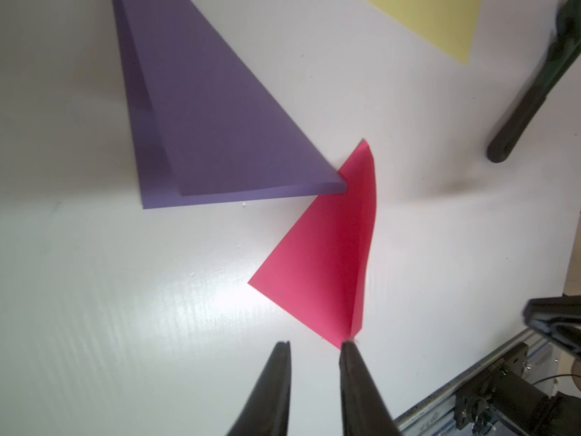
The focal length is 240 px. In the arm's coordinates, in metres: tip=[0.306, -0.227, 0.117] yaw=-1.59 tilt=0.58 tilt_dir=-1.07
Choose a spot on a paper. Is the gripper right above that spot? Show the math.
Paper: at (175, 49)
Spot straight below the gripper: (249, 264)
Error right in the picture ≈ -0.035 m
Error up in the picture ≈ 0.126 m
Picture right, in the arm's axes = (cos(yaw), sin(yaw)) = (cos(-1.59), sin(-1.59)) = (-0.019, -1.000)
Picture up, in the arm's axes = (-sin(yaw), cos(yaw)) = (1.000, -0.019)
Move = error right × picture right + error up × picture up = -0.035 × (-0.019, -1.000) + 0.126 × (1.000, -0.019) = (0.127, 0.033) m
Target = tip + move = (0.306, -0.227) + (0.127, 0.033) = (0.433, -0.194) m
Distance to move = √(0.127² + 0.033²) = 0.131 m
Lined up (within 0.02 m)? 0.131 ≥ 0.02, so no
